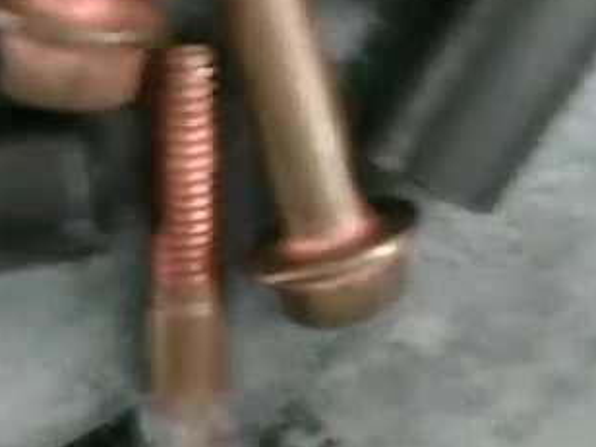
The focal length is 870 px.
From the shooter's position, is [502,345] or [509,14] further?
[502,345]

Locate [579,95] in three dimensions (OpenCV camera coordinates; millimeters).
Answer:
(29, -13, 98)

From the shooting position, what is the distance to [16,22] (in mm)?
79

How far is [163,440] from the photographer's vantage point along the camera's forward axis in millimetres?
107

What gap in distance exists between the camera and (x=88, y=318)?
0.100 metres

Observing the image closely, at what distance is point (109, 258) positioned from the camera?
98 mm

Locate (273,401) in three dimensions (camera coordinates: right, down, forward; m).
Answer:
(-0.003, 0.022, 0.108)

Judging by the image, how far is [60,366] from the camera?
0.102m

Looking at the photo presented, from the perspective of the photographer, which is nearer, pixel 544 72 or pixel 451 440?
pixel 544 72

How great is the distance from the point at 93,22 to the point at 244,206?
2.8 cm

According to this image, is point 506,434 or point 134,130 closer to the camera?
point 134,130

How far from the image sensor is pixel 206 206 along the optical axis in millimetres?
96

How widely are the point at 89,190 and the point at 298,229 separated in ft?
0.075

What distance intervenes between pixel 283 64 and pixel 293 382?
0.039m

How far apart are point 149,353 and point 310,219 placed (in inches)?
1.03

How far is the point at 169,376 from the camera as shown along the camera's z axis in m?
0.102

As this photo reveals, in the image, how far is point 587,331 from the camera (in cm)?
10.9

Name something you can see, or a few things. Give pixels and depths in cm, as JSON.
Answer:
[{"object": "copper bolt", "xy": [186, 316], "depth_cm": 9.9}]
